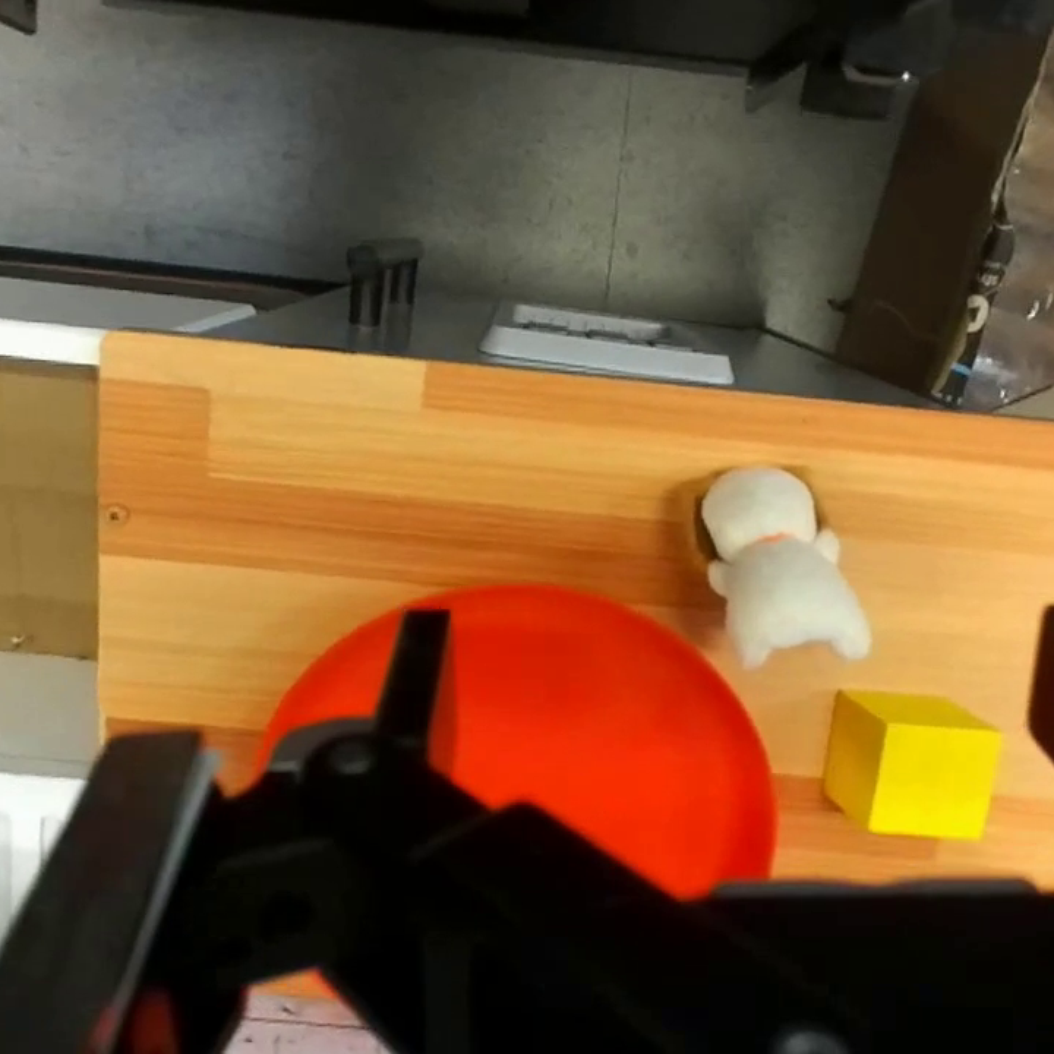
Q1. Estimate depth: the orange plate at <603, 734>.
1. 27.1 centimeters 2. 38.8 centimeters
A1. 2

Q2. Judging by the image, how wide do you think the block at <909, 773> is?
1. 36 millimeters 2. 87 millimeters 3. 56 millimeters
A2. 3

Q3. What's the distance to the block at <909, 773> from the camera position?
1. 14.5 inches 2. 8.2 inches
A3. 1

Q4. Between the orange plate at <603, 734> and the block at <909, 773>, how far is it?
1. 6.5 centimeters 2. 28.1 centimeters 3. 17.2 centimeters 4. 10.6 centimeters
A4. 4

